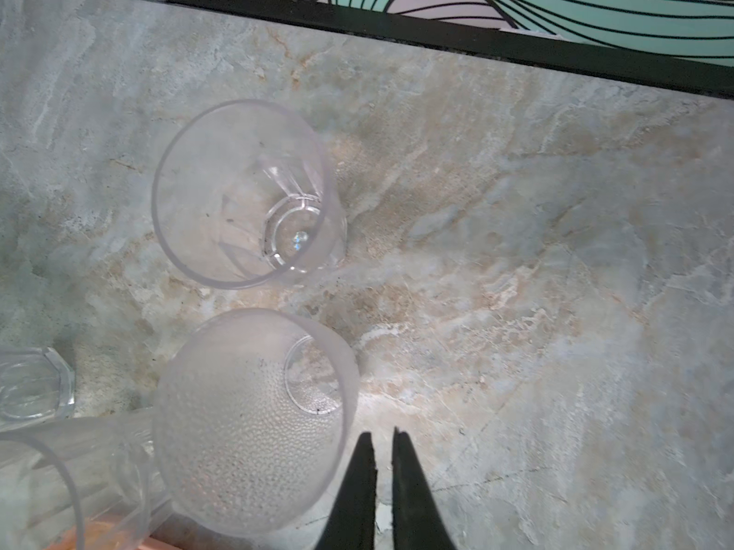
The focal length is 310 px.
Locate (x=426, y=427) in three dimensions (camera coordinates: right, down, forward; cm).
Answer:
(3.9, 9.2, 20.2)

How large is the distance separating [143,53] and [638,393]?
1.428 ft

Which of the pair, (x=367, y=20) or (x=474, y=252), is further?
(x=367, y=20)

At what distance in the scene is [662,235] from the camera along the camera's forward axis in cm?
20.4

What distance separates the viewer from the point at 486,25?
0.248 m

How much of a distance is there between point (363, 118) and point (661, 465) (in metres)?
0.289

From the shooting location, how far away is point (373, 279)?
218 mm

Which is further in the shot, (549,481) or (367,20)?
(367,20)

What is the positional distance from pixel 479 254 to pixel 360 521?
0.179m

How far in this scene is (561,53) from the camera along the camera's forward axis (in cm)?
23.6

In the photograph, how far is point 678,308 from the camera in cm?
19.7

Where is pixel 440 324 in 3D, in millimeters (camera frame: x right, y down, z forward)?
(50, 31, 210)

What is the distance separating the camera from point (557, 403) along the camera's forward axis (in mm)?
197

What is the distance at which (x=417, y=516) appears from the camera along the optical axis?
6.5 centimetres

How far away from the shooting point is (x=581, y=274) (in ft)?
0.674

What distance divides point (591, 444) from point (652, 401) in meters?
0.046

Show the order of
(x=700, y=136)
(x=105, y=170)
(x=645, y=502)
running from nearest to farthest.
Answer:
(x=645, y=502), (x=700, y=136), (x=105, y=170)

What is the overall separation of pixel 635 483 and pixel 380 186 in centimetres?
23.9

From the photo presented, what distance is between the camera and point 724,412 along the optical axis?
18.7 cm

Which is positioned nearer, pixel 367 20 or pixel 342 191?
pixel 342 191

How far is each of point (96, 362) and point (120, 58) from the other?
229 millimetres

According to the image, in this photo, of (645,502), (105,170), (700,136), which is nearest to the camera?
(645,502)

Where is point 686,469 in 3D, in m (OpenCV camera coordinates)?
(0.194, 0.110, 0.185)
